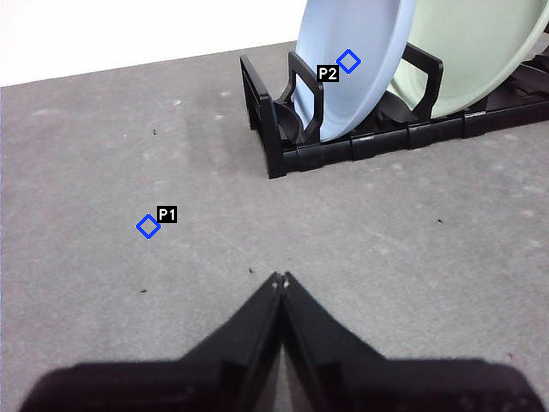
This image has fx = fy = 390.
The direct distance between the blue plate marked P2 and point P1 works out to 0.239 m.
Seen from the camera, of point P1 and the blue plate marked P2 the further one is the blue plate marked P2.
